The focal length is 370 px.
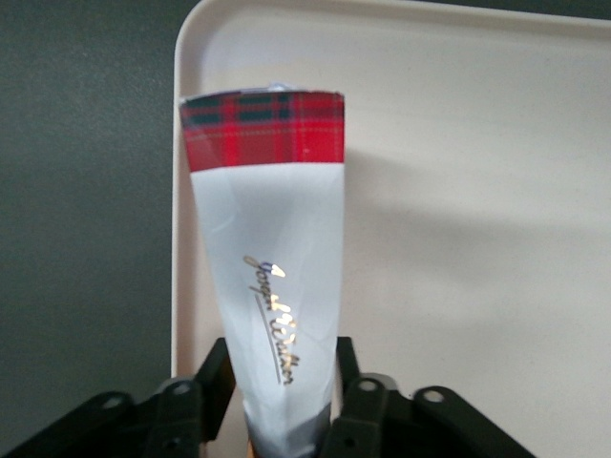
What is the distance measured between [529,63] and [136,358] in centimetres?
26.3

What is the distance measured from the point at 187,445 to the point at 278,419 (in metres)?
0.028

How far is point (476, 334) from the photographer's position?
213mm

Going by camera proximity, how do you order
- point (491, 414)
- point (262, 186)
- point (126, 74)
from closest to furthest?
point (262, 186) → point (126, 74) → point (491, 414)

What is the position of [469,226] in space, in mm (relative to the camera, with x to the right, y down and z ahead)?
(88, -4, 201)

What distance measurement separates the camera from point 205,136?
8.5cm

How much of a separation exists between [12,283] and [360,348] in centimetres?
19.3

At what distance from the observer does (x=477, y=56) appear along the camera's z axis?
18.5 centimetres

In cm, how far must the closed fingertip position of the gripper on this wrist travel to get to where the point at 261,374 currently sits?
6.6

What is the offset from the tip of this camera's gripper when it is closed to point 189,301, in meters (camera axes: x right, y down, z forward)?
(-0.052, -0.015, 0.038)

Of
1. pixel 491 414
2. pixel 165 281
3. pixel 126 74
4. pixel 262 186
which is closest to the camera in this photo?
pixel 262 186

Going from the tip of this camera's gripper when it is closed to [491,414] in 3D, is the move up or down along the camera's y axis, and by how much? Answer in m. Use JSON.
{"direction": "down", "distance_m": 0.058}

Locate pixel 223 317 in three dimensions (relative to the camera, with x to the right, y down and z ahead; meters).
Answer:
(-0.022, 0.022, 0.099)

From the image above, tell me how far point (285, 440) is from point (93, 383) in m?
0.160

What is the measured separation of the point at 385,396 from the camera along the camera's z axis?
0.361 ft

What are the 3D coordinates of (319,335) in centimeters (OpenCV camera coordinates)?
(0.3, 2.7, 10.0)

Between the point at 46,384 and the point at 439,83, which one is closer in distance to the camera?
the point at 439,83

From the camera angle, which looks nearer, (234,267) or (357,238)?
(234,267)

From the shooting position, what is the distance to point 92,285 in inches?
7.87

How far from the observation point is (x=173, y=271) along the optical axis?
18.9 centimetres

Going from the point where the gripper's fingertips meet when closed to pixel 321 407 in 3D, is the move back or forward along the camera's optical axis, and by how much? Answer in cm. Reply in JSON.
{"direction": "back", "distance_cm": 5.7}

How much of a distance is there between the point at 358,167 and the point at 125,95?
12.2 centimetres

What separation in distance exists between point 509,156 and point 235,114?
0.166 meters

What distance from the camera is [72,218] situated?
7.57 inches

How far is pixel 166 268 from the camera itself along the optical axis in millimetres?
200

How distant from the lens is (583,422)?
22.8cm
